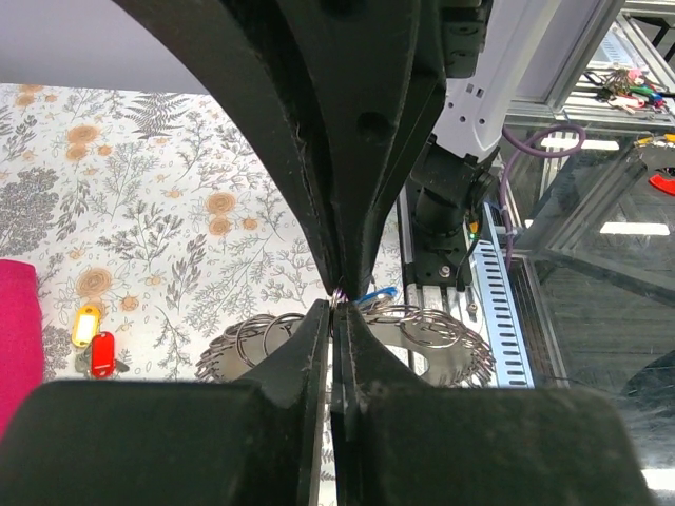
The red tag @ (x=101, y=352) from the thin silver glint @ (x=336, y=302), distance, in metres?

0.383 metres

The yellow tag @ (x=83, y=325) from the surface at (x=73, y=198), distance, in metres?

0.205 metres

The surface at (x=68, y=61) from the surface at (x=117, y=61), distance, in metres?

0.087 metres

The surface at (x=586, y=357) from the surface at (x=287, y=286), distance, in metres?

0.353 metres

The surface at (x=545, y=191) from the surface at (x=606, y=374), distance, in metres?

0.281 metres

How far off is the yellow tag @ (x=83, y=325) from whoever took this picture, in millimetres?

440 millimetres

